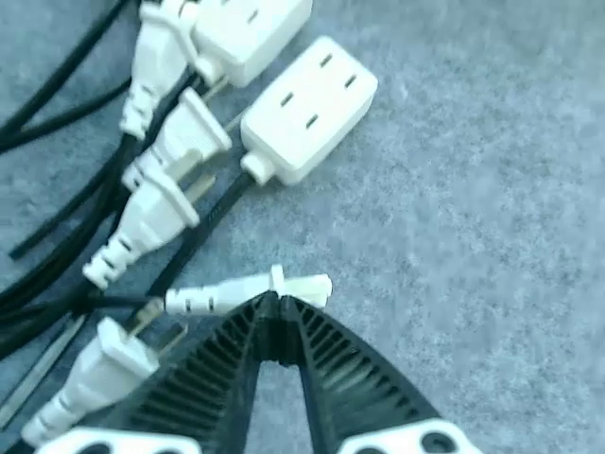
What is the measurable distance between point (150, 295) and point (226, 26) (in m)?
0.100

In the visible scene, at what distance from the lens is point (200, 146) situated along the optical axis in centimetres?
14.7

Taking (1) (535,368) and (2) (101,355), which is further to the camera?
(1) (535,368)

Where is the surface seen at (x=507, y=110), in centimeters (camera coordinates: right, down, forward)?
(8.2, -4.9, 18.0)

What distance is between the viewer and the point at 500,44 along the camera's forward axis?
7.39 inches

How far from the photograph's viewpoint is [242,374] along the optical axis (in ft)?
0.309

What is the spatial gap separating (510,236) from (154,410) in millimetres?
138

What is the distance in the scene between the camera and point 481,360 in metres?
0.151

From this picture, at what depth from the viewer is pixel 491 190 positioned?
0.553ft

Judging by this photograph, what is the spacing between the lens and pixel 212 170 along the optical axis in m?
0.159

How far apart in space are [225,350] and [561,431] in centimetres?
12.3

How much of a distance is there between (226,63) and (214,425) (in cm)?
12.7

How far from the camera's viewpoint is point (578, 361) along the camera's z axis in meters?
0.154

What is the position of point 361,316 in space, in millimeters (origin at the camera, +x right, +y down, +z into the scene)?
(18, 31, 150)

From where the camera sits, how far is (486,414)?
0.479 feet

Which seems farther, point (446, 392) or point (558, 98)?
point (558, 98)

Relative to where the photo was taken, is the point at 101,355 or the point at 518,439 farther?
the point at 518,439

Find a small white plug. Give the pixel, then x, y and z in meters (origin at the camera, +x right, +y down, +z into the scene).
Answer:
(246, 291), at (-0.020, 0.020, 0.130)

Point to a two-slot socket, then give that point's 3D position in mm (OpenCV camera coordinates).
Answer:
(307,110), at (-1, -40, 147)
